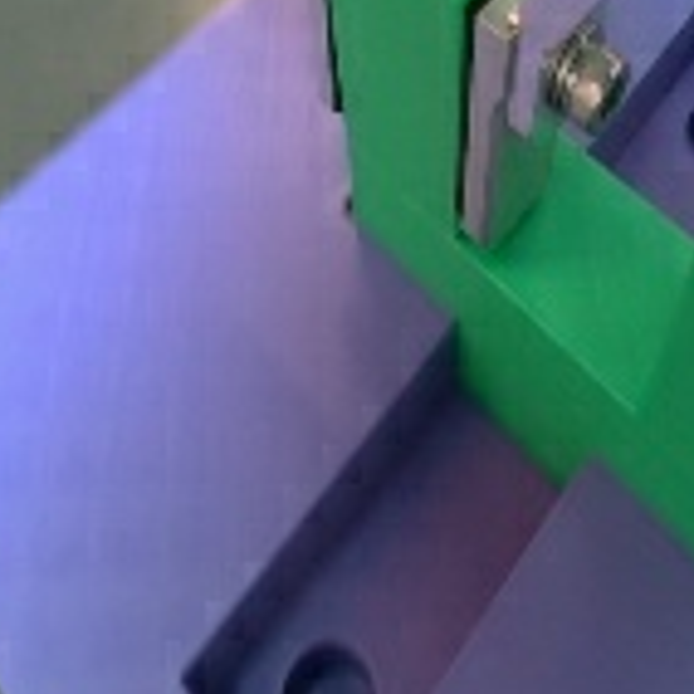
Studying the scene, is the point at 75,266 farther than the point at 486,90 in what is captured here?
Yes

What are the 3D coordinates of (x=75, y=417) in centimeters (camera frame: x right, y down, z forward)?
(-5.6, 1.1, 16.1)

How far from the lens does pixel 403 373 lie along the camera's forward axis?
158 mm

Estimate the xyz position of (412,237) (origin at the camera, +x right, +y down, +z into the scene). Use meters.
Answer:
(0.014, -0.017, 0.159)

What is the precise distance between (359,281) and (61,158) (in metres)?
0.08

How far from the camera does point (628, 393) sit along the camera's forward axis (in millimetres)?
133

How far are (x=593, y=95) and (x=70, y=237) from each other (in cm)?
12.3

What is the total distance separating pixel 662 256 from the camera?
14.5cm

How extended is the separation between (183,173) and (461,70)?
8.8cm

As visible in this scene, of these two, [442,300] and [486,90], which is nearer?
[486,90]

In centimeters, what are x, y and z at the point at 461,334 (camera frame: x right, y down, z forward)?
(2.5, -0.2, 16.5)

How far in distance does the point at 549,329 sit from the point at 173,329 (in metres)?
0.08

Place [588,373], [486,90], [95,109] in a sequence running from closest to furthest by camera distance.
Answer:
1. [486,90]
2. [588,373]
3. [95,109]

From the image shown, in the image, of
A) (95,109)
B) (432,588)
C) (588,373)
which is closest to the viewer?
(588,373)

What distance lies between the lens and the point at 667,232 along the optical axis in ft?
0.48

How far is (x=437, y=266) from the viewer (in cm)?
15.8

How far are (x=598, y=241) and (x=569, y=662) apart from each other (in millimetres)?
59

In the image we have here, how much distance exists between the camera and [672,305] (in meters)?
0.14

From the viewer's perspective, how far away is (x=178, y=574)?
0.478ft

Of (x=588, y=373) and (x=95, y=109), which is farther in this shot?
(x=95, y=109)

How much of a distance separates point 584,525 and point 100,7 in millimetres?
239

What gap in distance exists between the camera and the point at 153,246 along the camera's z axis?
0.578 ft

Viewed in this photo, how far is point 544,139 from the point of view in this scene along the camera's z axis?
0.451 feet
